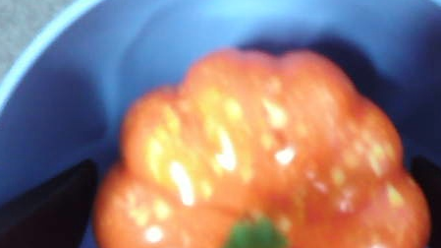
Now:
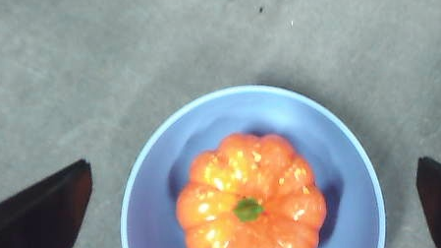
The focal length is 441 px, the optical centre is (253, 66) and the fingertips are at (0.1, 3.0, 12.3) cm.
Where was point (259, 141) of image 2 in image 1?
[279, 71]
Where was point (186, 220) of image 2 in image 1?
out of view
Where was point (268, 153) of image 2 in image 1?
[303, 105]
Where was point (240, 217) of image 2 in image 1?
out of view
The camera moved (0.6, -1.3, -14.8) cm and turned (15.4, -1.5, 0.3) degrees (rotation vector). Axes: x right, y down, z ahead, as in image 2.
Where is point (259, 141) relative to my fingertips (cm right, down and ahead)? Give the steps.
In image 1: (279, 71)
Lens distortion: small
With the camera's turn undone = (279, 71) rotated by (-15.4, 1.5, -0.3) degrees = (292, 193)
Shift in y = 193 - 141 = 52 px
Pixels from centre = 193 - 66 = 127 px
Depth = (focal length * move down - pixels from centre * move ahead) / shift = (441 * (-1.3) - 127 * (-14.8)) / 52 = (-573.3 - (-1879.6)) / 52 = 1306.3 / 52 = 25.1 cm
Right of the camera = (x - centre x) * depth / focal length = (259 - 253) * 25.1 / 441 = 0.3 cm
Down from the camera = (y - centre y) * depth / focal length = (141 - 66) * 25.1 / 441 = 4.3 cm
Offset = (right, down, depth) - fingertips = (0.3, 4.3, 25.1) - (0.1, 3.0, 12.3) = (0.2, 1.3, 12.8) cm
Is that point where the fingertips would close? no
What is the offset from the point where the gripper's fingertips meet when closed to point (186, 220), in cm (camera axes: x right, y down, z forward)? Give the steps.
In image 1: out of view, so can't triangulate
Depth by eye: about 23.4 cm
Right of the camera = (x - centre x) * depth / focal length = (186 - 253) * 23.4 / 441 = -3.6 cm
Down from the camera = (y - centre y) * depth / focal length = (220 - 66) * 23.4 / 441 = 8.2 cm
Offset = (right, down, depth) - fingertips = (-3.6, 8.2, 23.4) - (0.1, 3.0, 12.3) = (-3.7, 5.2, 11.1) cm
Is that point where the fingertips would close? no
